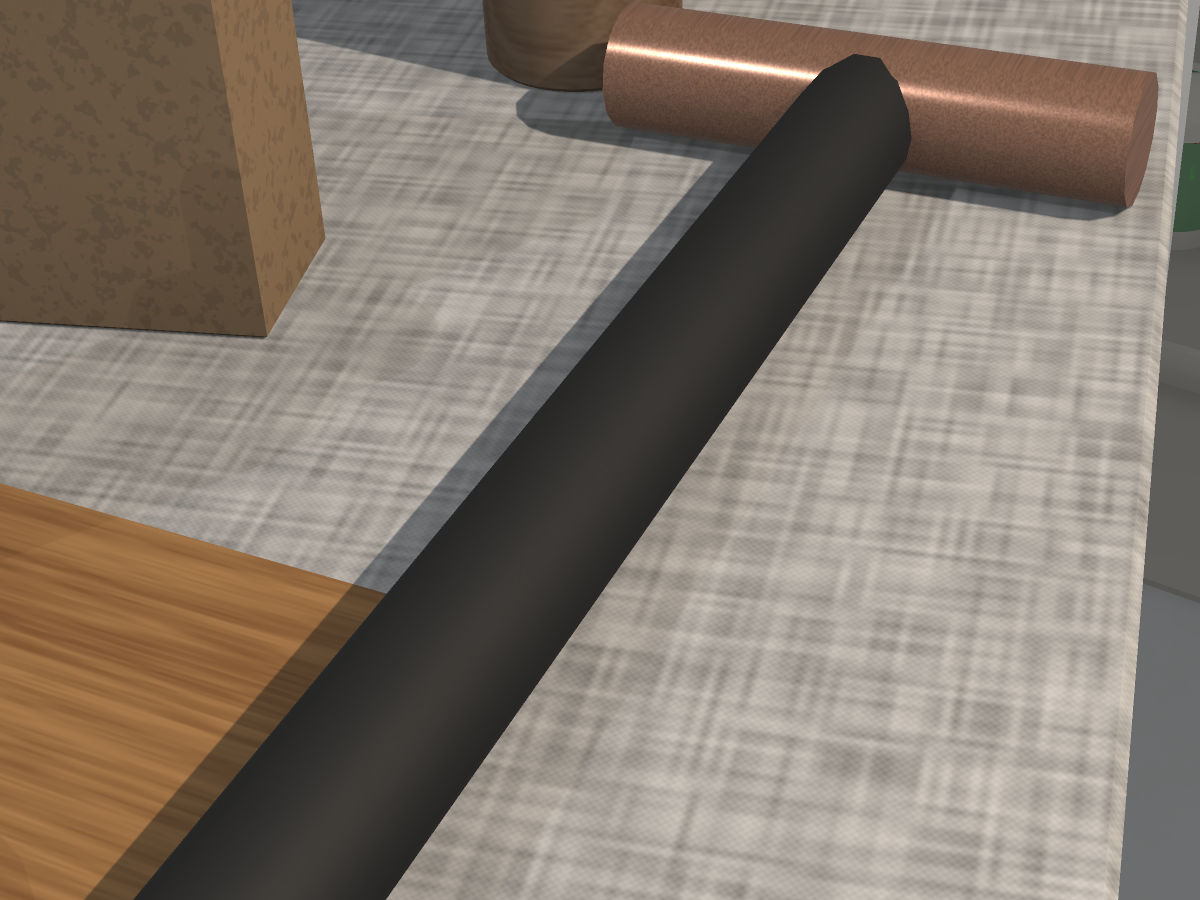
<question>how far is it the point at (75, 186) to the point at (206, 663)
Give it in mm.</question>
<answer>108</answer>
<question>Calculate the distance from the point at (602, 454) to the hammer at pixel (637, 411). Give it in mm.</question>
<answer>13</answer>
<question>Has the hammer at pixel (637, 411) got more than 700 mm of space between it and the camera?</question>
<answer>no</answer>
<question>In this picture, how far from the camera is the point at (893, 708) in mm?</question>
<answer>303</answer>
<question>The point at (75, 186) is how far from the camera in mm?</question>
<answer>382</answer>
